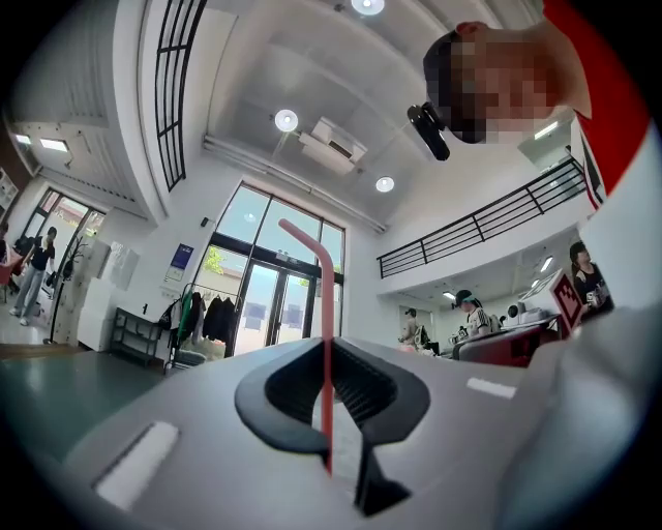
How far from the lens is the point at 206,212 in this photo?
103.43 inches

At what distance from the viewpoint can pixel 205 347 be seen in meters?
2.24

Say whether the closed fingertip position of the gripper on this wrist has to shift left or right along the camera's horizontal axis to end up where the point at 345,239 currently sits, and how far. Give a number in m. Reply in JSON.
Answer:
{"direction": "right", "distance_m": 0.533}

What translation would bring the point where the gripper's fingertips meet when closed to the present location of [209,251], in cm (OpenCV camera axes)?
(-244.3, -30.0, 261.3)

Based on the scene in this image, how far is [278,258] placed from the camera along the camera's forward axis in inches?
139.52

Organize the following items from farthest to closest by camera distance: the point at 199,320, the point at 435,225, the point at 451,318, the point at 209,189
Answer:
the point at 451,318, the point at 435,225, the point at 209,189, the point at 199,320

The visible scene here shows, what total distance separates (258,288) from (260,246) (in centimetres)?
94.2

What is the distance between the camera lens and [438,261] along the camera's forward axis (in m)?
3.51

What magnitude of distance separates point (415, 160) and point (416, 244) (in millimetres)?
2747

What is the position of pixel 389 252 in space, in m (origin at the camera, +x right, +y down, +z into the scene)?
(1.990, -0.367, 4.969)

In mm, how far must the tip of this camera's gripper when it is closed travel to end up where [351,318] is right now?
4122

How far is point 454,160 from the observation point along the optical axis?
3529 mm

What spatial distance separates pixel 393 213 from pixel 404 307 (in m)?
3.58

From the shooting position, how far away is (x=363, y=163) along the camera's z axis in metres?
4.33

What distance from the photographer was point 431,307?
274.78 inches

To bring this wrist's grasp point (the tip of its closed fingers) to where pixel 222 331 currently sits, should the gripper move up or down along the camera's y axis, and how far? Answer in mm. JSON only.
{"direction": "down", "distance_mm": 1049}

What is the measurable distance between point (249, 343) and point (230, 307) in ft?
2.94

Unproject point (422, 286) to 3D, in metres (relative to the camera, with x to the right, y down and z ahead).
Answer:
(2.658, 0.659, 4.049)

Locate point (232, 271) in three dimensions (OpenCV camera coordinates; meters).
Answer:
(-1.984, 0.176, 2.899)

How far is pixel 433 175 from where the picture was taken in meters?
4.11

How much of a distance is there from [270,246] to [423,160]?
5346mm

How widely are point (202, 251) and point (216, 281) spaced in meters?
0.64

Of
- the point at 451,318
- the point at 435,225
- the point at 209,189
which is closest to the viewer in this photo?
the point at 209,189

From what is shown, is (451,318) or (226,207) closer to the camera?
(226,207)

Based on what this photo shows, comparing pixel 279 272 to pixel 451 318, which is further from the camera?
pixel 451 318

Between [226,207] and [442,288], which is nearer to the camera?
[226,207]

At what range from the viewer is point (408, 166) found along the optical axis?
14.113 ft
